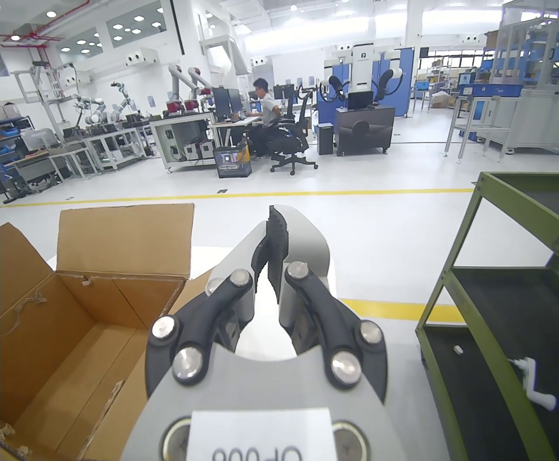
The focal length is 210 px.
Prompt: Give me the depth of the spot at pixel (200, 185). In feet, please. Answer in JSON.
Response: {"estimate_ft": 9.6}

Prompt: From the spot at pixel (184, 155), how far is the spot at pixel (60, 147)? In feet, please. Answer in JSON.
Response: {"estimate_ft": 9.4}

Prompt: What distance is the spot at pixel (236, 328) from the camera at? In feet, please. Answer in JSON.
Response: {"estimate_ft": 0.3}

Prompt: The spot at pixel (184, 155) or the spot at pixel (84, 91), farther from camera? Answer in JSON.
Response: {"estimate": "spot at pixel (84, 91)"}

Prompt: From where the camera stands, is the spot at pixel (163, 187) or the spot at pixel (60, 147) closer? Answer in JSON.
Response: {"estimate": "spot at pixel (163, 187)"}

